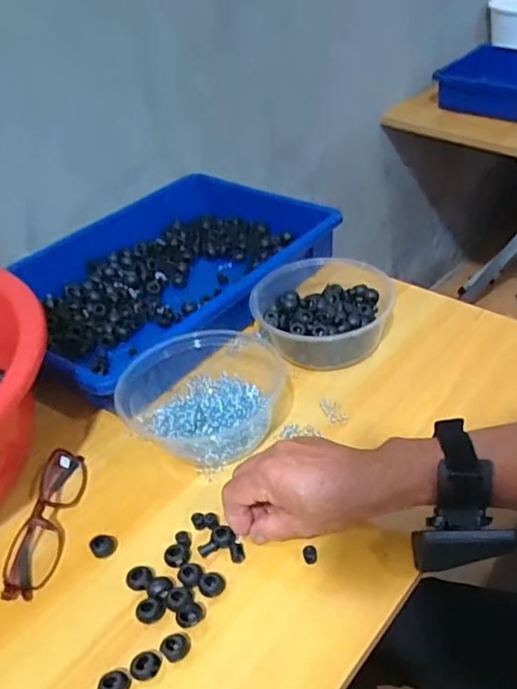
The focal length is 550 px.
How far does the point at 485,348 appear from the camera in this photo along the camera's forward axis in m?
0.58

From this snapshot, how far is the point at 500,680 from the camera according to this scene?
39.4 cm

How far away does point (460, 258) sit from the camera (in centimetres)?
161.8

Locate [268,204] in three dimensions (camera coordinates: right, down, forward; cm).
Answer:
(3.1, -16.4, 77.3)

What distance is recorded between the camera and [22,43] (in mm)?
733

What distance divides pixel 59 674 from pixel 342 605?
7.42 inches

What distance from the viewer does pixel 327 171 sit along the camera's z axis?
1.34 m

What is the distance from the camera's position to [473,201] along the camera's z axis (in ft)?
4.61

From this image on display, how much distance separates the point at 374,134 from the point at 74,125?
0.67m

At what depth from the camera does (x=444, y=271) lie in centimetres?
164.3

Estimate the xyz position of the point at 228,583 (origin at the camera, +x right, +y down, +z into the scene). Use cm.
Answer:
(-1.8, 17.8, 39.3)

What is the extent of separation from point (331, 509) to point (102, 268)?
471 mm

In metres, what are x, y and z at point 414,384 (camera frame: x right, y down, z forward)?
(0.169, 0.047, 0.554)

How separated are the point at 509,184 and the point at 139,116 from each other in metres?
0.89

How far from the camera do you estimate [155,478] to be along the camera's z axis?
1.626ft

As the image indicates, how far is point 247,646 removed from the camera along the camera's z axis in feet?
1.14

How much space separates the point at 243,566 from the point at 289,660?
0.08 metres
